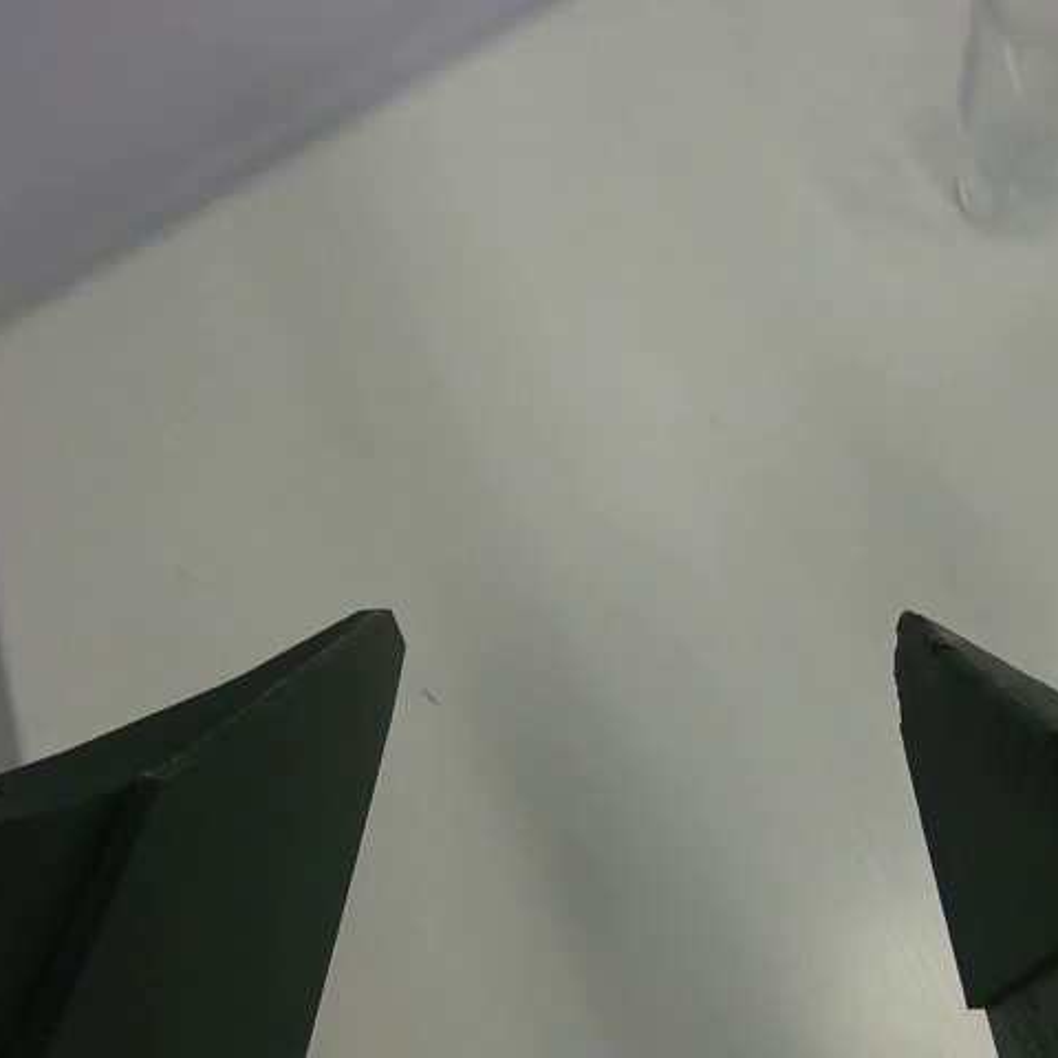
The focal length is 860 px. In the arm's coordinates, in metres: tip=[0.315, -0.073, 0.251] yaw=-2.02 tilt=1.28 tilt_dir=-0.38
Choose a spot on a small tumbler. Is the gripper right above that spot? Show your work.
Small tumbler: at (1054, 67)
Spot straight below the gripper: (769, 788)
Offset right in the image ≈ 0.128 m
Offset up in the image ≈ 0.233 m
Image right, in the arm's axes = (cos(yaw), sin(yaw)) = (cos(-2.02), sin(-2.02)) = (-0.434, -0.901)
Image up, in the arm's axes = (-sin(yaw), cos(yaw)) = (0.901, -0.434)
Move = offset right × image right + offset up × image up = 0.128 × (-0.434, -0.901) + 0.233 × (0.901, -0.434) = (0.154, -0.216) m
Target = tip + move = (0.315, -0.073) + (0.154, -0.216) = (0.469, -0.289) m
Distance to move = √(0.154² + (-0.216)²) = 0.265 m
Lined up (within 0.02 m)? 0.265 ≥ 0.02, so no
